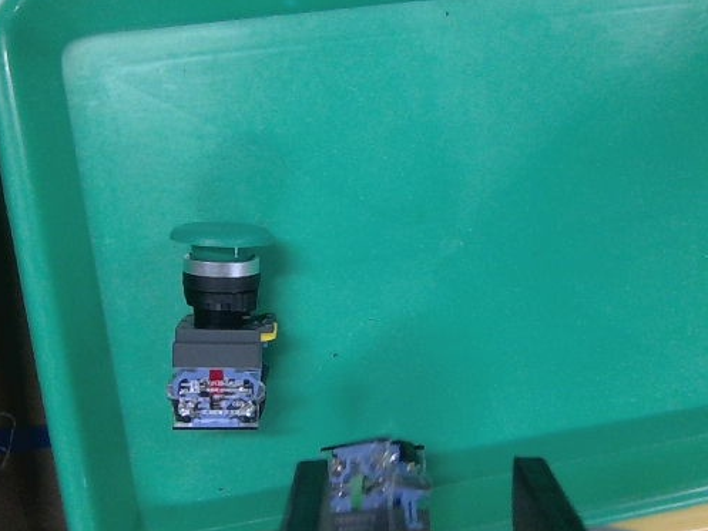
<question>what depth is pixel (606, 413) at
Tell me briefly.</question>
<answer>The depth of pixel (606, 413) is 30.1 centimetres.</answer>
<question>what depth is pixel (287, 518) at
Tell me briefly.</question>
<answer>The depth of pixel (287, 518) is 12.9 centimetres.</answer>
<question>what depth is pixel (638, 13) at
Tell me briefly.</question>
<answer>The depth of pixel (638, 13) is 28.0 centimetres.</answer>
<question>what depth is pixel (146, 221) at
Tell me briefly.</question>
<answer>The depth of pixel (146, 221) is 27.1 centimetres.</answer>
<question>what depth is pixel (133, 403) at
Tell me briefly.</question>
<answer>The depth of pixel (133, 403) is 27.9 centimetres.</answer>
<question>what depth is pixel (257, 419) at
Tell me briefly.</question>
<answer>The depth of pixel (257, 419) is 25.6 centimetres.</answer>
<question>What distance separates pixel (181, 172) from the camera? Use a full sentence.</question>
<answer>The distance between the camera and pixel (181, 172) comes out to 27.0 centimetres.</answer>
